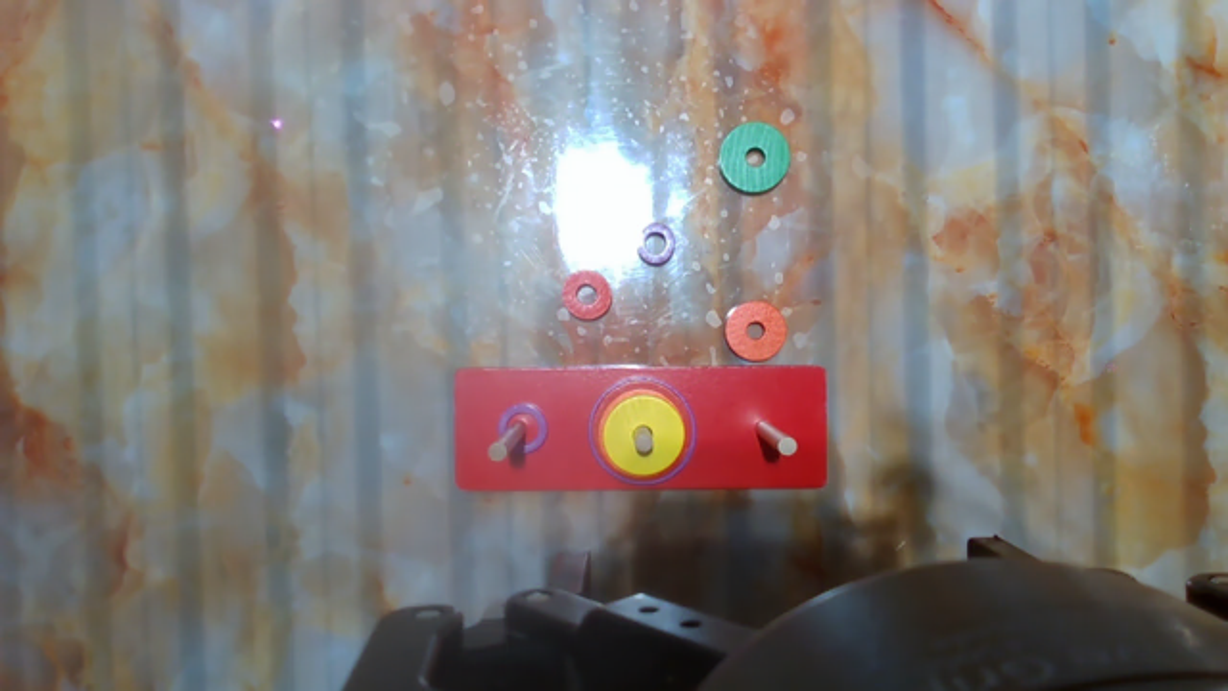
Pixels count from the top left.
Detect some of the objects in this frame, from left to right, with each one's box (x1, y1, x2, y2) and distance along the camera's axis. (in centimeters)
red peg board: [455, 367, 827, 491]; 41.4 cm
red ring: [562, 271, 612, 321]; 42.2 cm
yellow ring: [601, 393, 687, 478]; 38.8 cm
green ring: [720, 123, 791, 194]; 42.1 cm
orange ring: [725, 301, 789, 363]; 42.2 cm

